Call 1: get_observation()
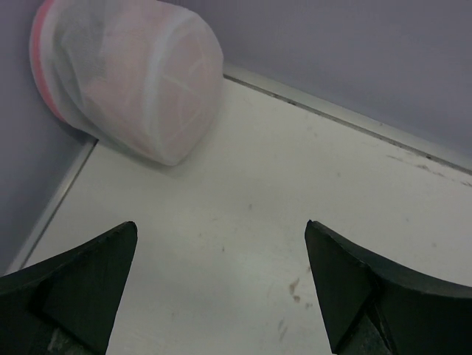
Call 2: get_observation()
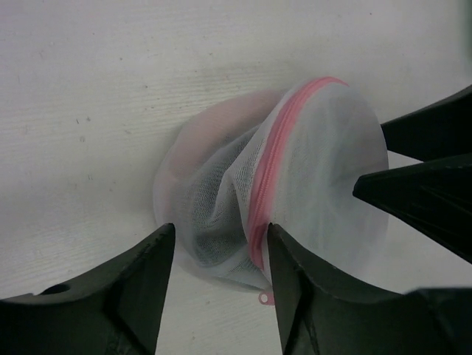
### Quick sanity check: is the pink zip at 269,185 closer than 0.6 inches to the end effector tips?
no

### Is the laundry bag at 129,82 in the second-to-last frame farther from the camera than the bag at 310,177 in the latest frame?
yes

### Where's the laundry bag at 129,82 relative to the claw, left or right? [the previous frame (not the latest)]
left

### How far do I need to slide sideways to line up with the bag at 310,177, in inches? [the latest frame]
right by 2.0 inches

